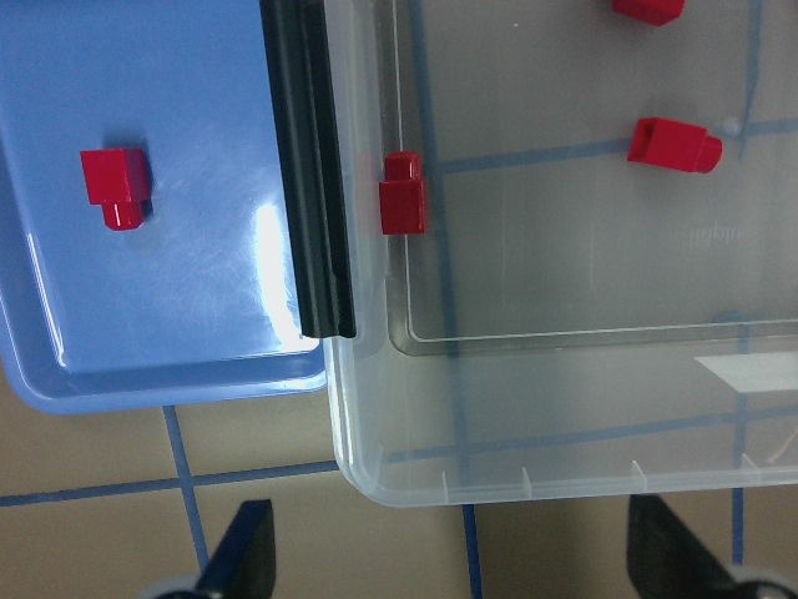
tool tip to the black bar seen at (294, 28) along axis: 4 inches
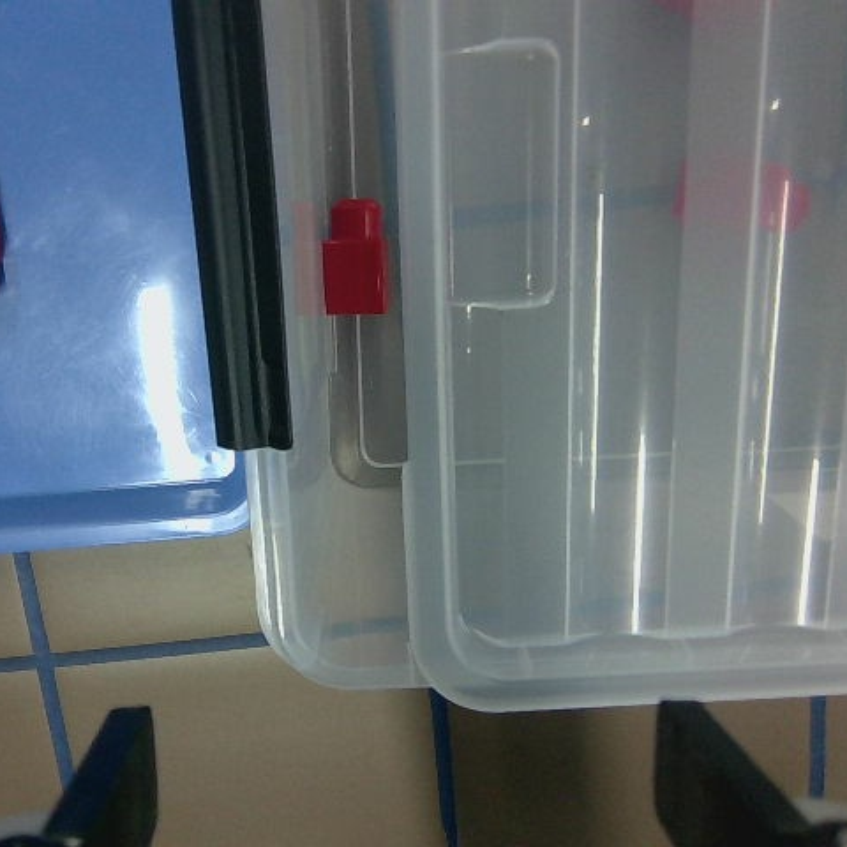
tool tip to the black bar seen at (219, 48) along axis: 4 inches
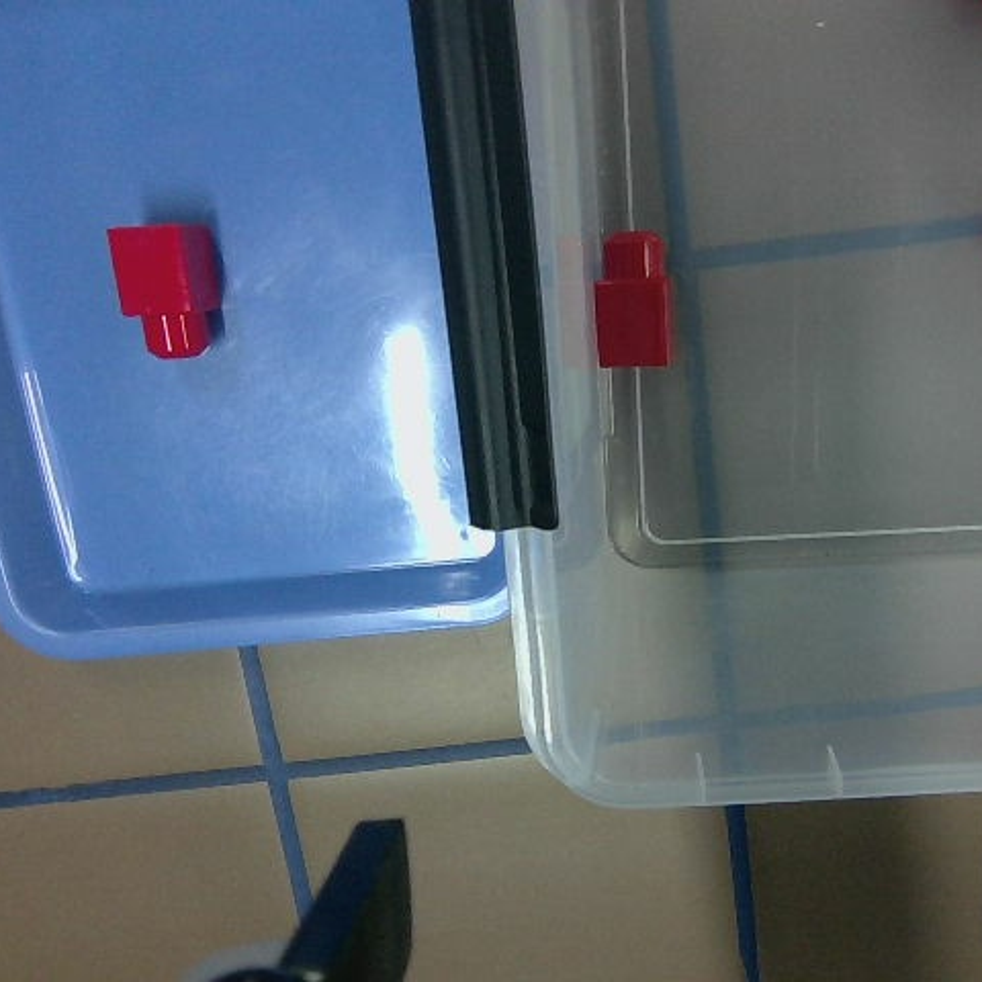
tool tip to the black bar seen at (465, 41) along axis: 4 inches
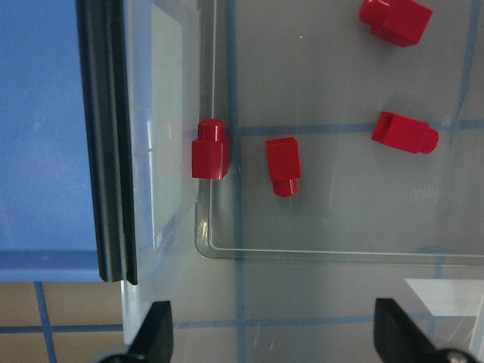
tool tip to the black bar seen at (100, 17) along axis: 1 inch
